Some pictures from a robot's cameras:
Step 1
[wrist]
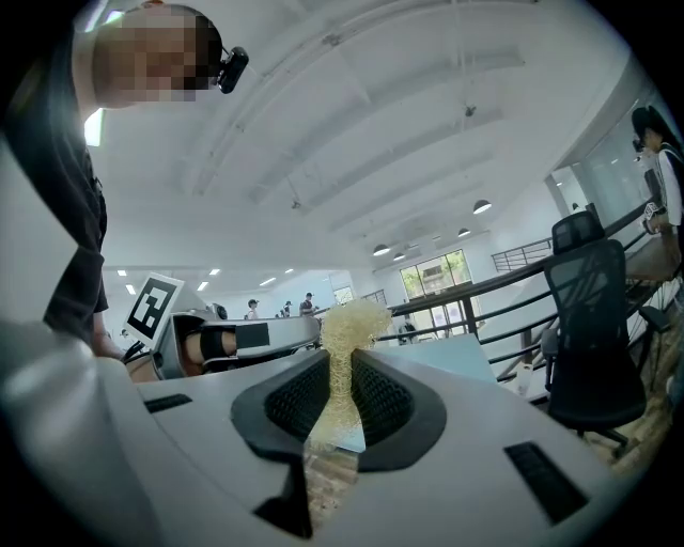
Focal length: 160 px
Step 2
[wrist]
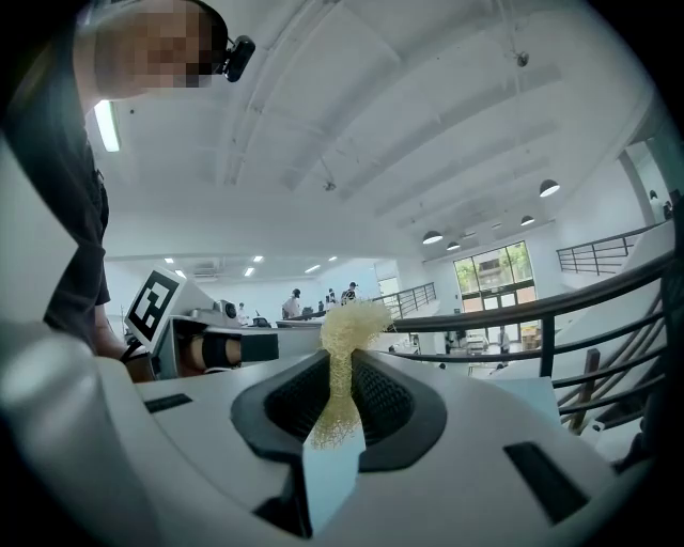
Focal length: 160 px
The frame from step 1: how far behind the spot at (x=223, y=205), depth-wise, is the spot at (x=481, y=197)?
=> 5.5 feet
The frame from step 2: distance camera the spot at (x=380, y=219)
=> 16.7 feet
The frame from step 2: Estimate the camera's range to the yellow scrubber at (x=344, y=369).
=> 0.3 feet
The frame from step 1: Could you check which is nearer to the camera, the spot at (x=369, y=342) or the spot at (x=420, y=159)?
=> The spot at (x=369, y=342)
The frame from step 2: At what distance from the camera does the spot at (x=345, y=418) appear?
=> 0.3 feet
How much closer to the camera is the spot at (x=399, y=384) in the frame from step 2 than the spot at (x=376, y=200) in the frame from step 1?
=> 14.6 feet
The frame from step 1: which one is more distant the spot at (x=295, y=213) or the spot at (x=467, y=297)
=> The spot at (x=295, y=213)
